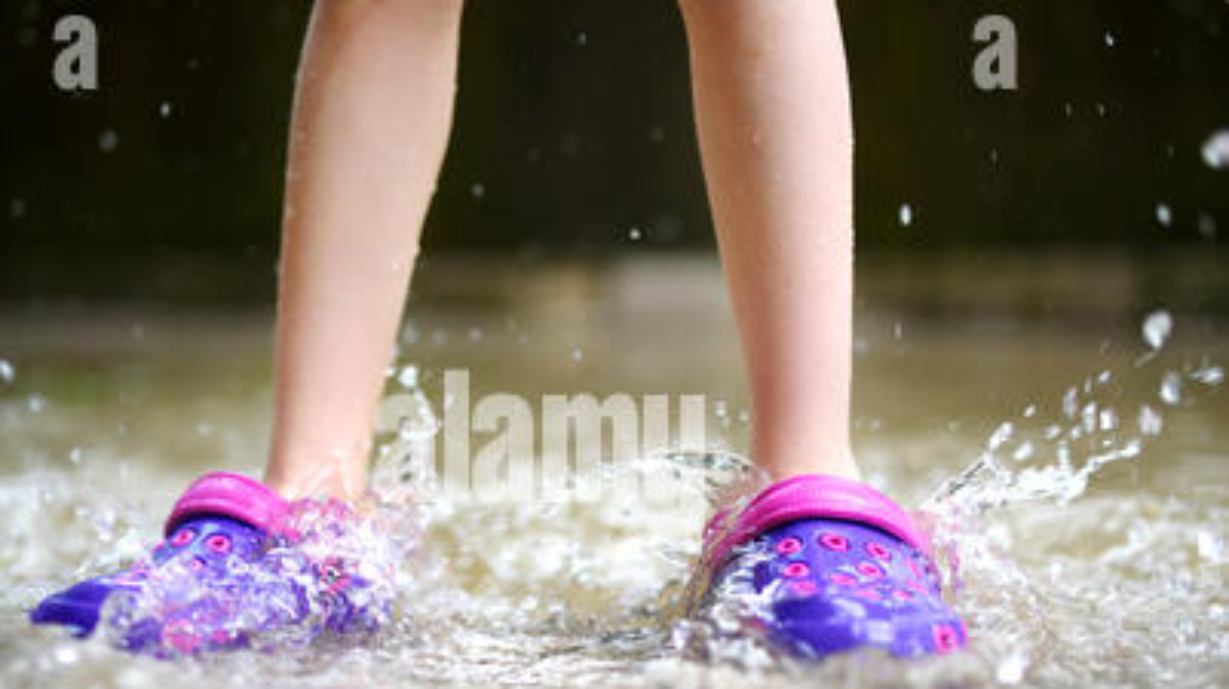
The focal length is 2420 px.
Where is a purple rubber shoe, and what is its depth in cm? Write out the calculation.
Position in the image: (234, 574)
Endpoints: (32, 610), (387, 561)
Apparent size = sqrt((387 - 32)^2 + (610 - 561)^2) = 358 px
Physical size: about 14.6 cm
Distance from the camera = focal length * physical size / apparent size = 2420 * 14.6 / 358 = 98.7 cm
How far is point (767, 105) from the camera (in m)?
1.004
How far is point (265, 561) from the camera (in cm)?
99.1
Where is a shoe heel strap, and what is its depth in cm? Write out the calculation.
Position in the image: (231, 503)
Endpoints: (176, 500), (289, 506)
Apparent size = sqrt((289 - 176)^2 + (506 - 500)^2) = 113 px
Physical size: about 4.8 cm
Distance from the camera = focal length * physical size / apparent size = 2420 * 4.8 / 113 = 102.8 cm
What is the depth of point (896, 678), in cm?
87.9
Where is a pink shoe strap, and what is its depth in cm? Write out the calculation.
Position in the image: (807, 506)
Endpoints: (709, 522), (899, 506)
Apparent size = sqrt((899 - 709)^2 + (522 - 506)^2) = 191 px
Physical size: about 7.6 cm
Distance from the camera = focal length * physical size / apparent size = 2420 * 7.6 / 191 = 96.3 cm
